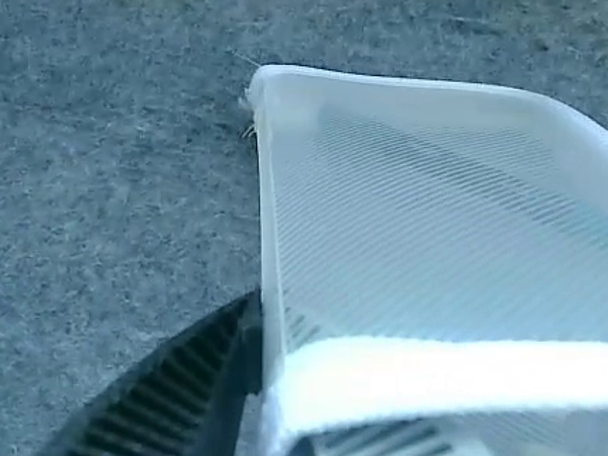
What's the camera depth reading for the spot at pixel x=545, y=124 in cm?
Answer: 27.2 cm
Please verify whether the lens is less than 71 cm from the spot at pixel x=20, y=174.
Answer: yes
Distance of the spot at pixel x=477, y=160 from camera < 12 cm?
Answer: no
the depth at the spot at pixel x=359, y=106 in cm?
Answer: 26.6 cm
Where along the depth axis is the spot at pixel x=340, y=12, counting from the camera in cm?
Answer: 29.5 cm
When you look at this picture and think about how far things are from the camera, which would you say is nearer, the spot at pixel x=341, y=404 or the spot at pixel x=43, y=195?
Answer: the spot at pixel x=341, y=404
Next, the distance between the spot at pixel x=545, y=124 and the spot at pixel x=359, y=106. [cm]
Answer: 7.9 cm
